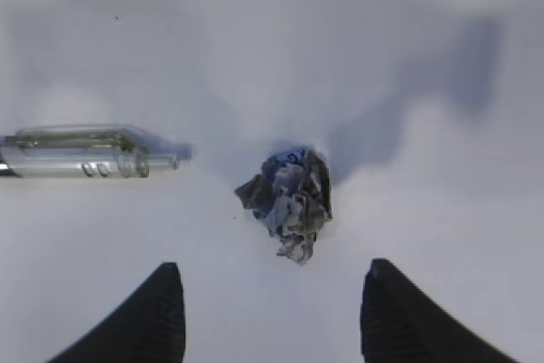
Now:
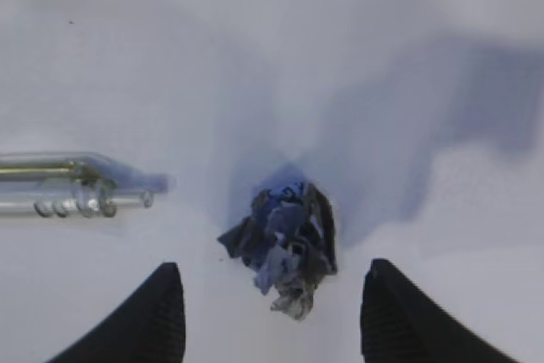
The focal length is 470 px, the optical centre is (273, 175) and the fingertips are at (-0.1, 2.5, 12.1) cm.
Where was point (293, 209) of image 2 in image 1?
[296, 169]
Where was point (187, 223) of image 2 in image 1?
[208, 185]
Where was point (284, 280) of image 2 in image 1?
[288, 223]
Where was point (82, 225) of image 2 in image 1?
[118, 188]
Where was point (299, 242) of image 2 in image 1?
[301, 194]
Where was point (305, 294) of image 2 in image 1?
[305, 241]
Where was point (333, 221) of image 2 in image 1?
[328, 179]
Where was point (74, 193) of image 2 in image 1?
[115, 156]
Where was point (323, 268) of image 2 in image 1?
[321, 215]
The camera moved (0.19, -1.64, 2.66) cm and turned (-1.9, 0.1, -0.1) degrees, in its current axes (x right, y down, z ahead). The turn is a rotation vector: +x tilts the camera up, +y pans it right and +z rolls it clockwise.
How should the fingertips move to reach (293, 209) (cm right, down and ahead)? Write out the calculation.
Same point in image 1: (296, 169)
Lens distortion: small
With the camera's turn undone = (296, 169) rotated by (1.9, -0.1, 0.1) degrees = (295, 153)
Disparity in y = 153 - 209 = -56 px
Pixels from centre = 153 - 175 = -22 px
Depth = (focal length * move down - pixels from centre * move ahead) / disparity = (470 * (-1.64) - (-22) * 2.66) / (-56) = (-770.8 - (-58.52)) / (-56) = -712.28 / (-56) = 12.7 cm
Right of the camera = (x - centre x) * depth / focal length = (293 - 273) * 12.7 / 470 = 0.5 cm
Down from the camera = (y - centre y) * depth / focal length = (209 - 175) * 12.7 / 470 = 0.9 cm
From the fingertips = (right, down, depth) - fingertips = (0.5, 0.9, 12.7) - (-0.1, 2.5, 12.1) = (0.6, -1.6, 0.6) cm
Would closing now pinch that exact spot? maybe
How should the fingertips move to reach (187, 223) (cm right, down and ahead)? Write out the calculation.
Same point in image 1: (208, 185)
Lens distortion: small
With the camera's turn undone = (208, 185) rotated by (1.9, -0.1, 0.1) degrees = (207, 169)
Disparity in y = 169 - 223 = -54 px
Pixels from centre = 169 - 175 = -6 px
Depth = (focal length * move down - pixels from centre * move ahead) / disparity = (470 * (-1.64) - (-6) * 2.66) / (-54) = (-770.8 - (-15.96)) / (-54) = -754.84 / (-54) = 14.0 cm
Right of the camera = (x - centre x) * depth / focal length = (187 - 273) * 14.0 / 470 = -2.6 cm
Down from the camera = (y - centre y) * depth / focal length = (223 - 175) * 14.0 / 470 = 1.4 cm
From the fingertips = (right, down, depth) - fingertips = (-2.6, 1.4, 14.0) - (-0.1, 2.5, 12.1) = (-2.5, -1.1, 1.9) cm
Would closing now pinch that exact spot? no
